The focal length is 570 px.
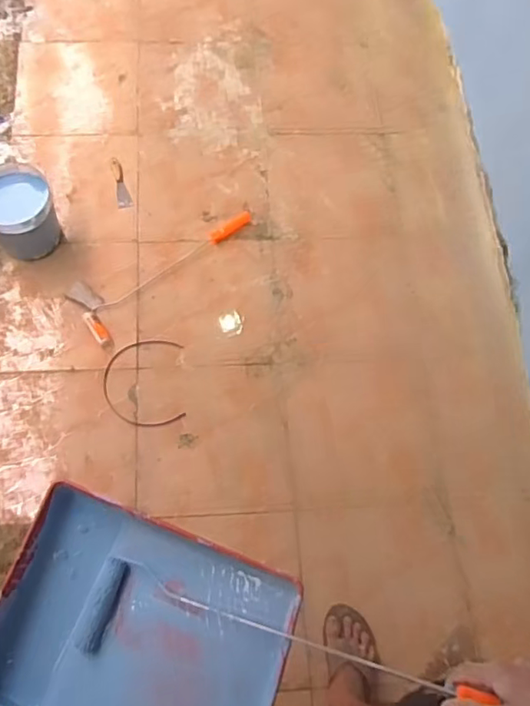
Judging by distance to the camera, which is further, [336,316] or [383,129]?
[383,129]

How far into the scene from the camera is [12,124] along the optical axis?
6.054 feet

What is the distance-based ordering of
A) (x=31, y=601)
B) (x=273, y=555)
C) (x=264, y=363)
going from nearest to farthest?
(x=31, y=601)
(x=273, y=555)
(x=264, y=363)

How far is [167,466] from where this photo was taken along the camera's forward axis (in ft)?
4.875

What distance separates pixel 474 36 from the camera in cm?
186.3

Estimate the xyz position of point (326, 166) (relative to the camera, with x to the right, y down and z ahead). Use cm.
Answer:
(19.7, -59.8, 188.4)

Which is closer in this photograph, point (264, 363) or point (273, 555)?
point (273, 555)

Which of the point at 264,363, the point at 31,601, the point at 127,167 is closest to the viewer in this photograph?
the point at 31,601

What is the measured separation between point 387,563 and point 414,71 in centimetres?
160.3

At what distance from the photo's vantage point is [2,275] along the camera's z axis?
1657 mm

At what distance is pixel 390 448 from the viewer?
5.135 ft

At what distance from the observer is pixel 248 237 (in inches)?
68.72

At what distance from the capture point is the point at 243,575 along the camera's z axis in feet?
2.314

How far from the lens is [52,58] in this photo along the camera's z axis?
1989 millimetres

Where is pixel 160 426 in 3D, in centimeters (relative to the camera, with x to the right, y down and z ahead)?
(-27.9, 19.8, 151.7)

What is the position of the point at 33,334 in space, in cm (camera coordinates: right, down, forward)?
(-65.5, -5.1, 159.9)

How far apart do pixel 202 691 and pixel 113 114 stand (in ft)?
5.751

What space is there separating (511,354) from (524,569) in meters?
0.584

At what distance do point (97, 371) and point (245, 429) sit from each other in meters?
0.437

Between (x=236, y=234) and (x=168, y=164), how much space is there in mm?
340

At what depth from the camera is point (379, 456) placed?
61.27 inches

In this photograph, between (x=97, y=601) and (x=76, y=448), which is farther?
(x=76, y=448)

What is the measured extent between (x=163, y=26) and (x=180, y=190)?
739mm
